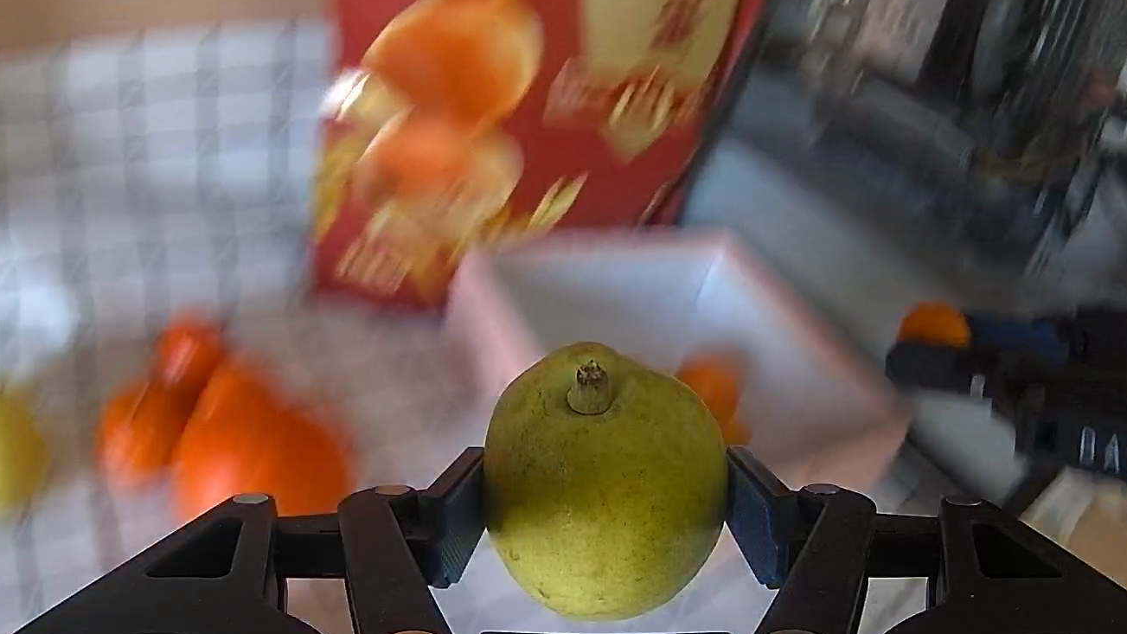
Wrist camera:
The true width of the yellow-green fruit at [602, 456] is 4.7 cm.
Measured from the camera, the farther of the white box and the yellow-green fruit at [602, 456] is the white box.
